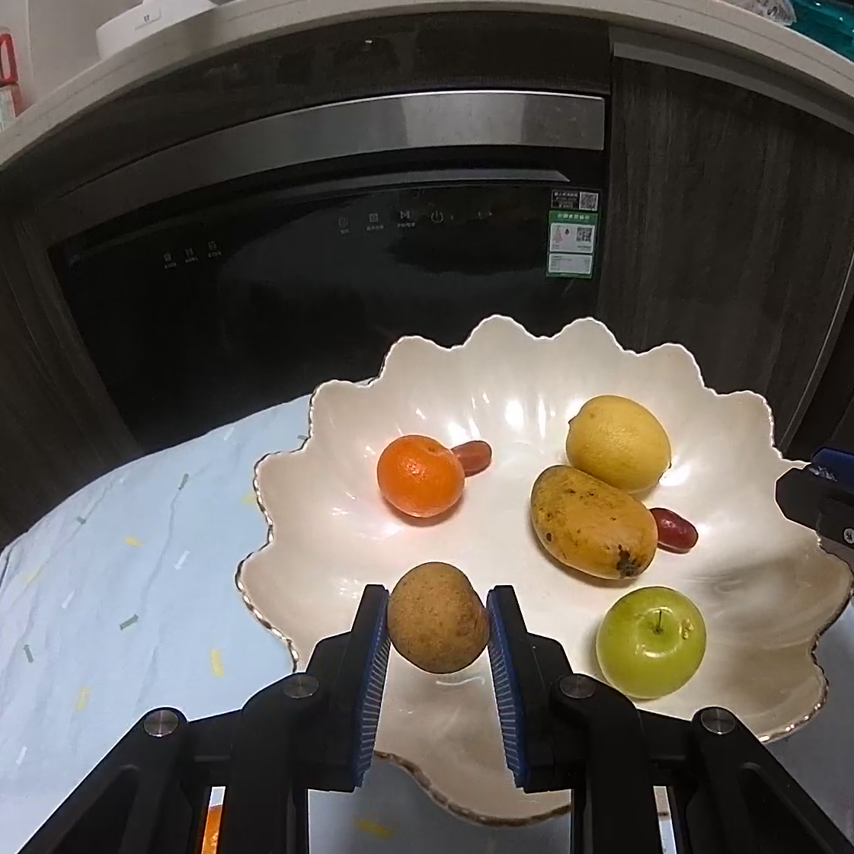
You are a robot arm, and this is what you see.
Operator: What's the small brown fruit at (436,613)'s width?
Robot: approx. 0.9 in
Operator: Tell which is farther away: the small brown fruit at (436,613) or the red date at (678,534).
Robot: the red date
